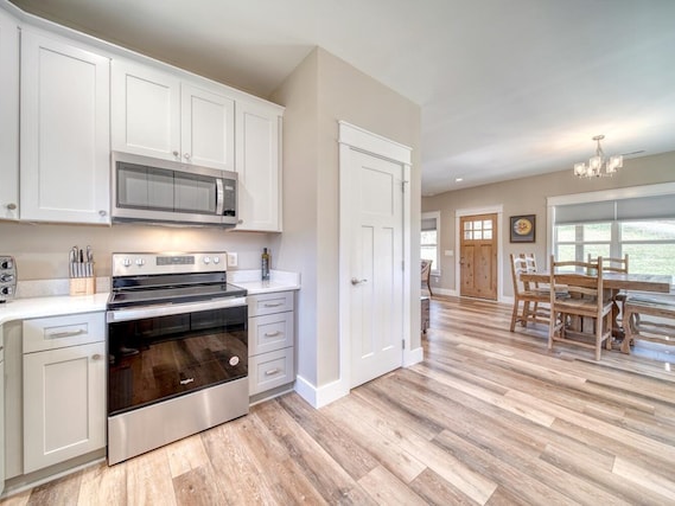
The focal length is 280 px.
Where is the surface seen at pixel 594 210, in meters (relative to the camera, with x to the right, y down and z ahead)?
(4.52, -0.75, 4.54)

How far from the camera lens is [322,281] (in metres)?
2.07

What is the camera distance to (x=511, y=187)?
18.4 ft

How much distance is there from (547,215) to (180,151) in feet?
19.7

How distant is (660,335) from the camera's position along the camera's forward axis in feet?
10.8

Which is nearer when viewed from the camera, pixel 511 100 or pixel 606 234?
pixel 511 100

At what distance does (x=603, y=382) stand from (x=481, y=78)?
289 cm

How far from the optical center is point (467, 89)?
2.54m

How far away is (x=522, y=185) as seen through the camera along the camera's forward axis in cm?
545

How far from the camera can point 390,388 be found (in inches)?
90.5

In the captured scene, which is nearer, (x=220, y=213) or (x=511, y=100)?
(x=220, y=213)

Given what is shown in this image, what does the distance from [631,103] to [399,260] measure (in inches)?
112

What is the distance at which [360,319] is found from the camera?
2330 millimetres

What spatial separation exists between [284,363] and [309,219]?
1.15 metres

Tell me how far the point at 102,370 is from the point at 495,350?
137 inches

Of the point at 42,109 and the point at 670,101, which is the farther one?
the point at 670,101

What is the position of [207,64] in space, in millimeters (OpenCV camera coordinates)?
(-1055, -1547, 2320)

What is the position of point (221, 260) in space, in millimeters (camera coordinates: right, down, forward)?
(-953, 58, 2350)

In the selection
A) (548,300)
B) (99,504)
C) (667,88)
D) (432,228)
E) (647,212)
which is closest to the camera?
(99,504)

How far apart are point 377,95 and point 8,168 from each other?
247 cm

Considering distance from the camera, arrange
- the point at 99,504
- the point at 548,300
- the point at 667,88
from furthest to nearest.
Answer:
the point at 548,300
the point at 667,88
the point at 99,504

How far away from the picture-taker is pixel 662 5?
157cm

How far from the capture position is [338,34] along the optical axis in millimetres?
1928
